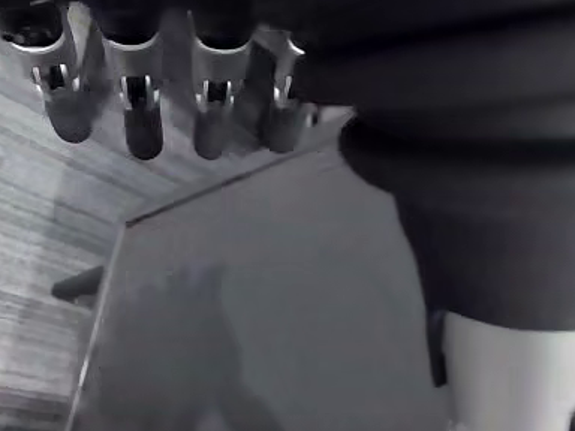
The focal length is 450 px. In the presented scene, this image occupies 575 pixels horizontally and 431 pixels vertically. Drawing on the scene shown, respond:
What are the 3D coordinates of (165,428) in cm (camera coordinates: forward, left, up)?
(30.0, 8.4, -14.5)

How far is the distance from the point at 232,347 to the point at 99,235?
44.3 cm

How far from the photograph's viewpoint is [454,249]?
58 mm

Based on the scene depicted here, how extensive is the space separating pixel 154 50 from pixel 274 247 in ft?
0.548

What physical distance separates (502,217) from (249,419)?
0.745ft

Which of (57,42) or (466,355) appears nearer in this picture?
(466,355)

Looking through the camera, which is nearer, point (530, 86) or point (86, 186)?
point (530, 86)

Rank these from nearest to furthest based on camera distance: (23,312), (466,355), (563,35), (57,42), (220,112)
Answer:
(563,35) < (466,355) < (57,42) < (220,112) < (23,312)

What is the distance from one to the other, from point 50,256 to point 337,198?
489 mm

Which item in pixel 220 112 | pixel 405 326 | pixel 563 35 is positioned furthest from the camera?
pixel 405 326

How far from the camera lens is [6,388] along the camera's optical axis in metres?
0.533

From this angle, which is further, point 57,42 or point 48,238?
point 48,238

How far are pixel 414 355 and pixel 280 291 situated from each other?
0.092 m

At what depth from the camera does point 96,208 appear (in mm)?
645

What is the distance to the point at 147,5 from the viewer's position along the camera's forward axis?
6.7 cm

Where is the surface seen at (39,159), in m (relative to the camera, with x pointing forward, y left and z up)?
(0.598, 0.349, 0.079)

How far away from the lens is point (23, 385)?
54.7 centimetres

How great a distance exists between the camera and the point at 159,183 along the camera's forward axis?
729 mm

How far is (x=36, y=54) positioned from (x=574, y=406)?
122mm

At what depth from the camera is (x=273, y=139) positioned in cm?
16.2

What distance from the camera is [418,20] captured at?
4.8 cm

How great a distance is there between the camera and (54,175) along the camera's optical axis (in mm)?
609

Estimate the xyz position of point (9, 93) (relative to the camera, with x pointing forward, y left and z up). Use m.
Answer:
(0.580, 0.383, 0.168)
